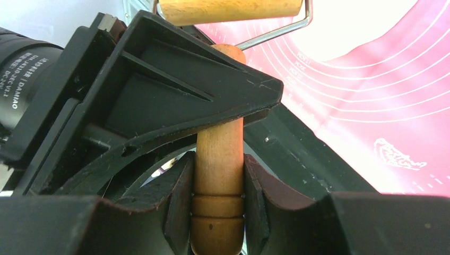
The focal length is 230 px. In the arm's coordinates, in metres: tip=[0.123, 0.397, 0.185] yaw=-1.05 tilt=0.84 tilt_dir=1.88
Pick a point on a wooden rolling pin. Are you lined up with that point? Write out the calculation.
Wooden rolling pin: pixel (184, 13)
Going straight down, the gripper lands at: (343, 70)
Offset right in the picture ~ -0.034 m
Offset up in the picture ~ 0.079 m
Picture right, in the arm's axes = (cos(yaw), sin(yaw)) = (cos(-1.05), sin(-1.05)) = (0.498, -0.867)
Picture up, in the arm's axes = (-sin(yaw), cos(yaw)) = (0.867, 0.498)
Move = offset right * picture right + offset up * picture up = -0.034 * (0.498, -0.867) + 0.079 * (0.867, 0.498) = (0.052, 0.069) m
New position = tip + move = (0.123, 0.397) + (0.052, 0.069) = (0.175, 0.466) m
Distance to move = sqrt(0.052**2 + 0.069**2) = 0.086 m
Lined up (within 0.02 m)? 0.086 >= 0.02, so no
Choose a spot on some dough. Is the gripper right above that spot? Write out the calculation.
Dough: pixel (351, 22)
Going straight down, the gripper lands at: (343, 70)
Offset right in the picture ~ -0.008 m (as if seen from straight overhead; perspective puts the point's pixel right of the landing spot)
Offset up in the picture ~ 0.047 m
Picture right, in the arm's axes = (cos(yaw), sin(yaw)) = (cos(-1.05), sin(-1.05)) = (0.498, -0.867)
Picture up, in the arm's axes = (-sin(yaw), cos(yaw)) = (0.867, 0.498)
Move = offset right * picture right + offset up * picture up = -0.008 * (0.498, -0.867) + 0.047 * (0.867, 0.498) = (0.037, 0.030) m
New position = tip + move = (0.123, 0.397) + (0.037, 0.030) = (0.160, 0.427) m
Distance to move = sqrt(0.037**2 + 0.030**2) = 0.048 m
Lined up (within 0.02 m)? 0.048 >= 0.02, so no
